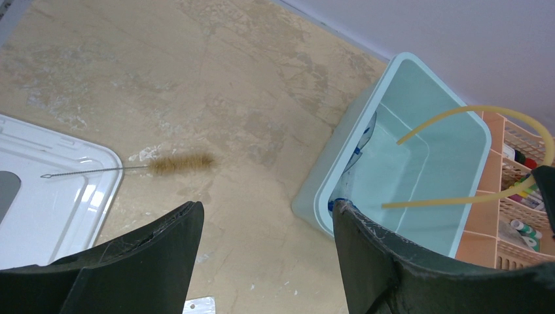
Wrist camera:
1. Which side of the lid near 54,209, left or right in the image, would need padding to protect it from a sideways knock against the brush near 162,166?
right
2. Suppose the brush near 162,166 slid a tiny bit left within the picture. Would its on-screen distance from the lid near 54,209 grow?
no
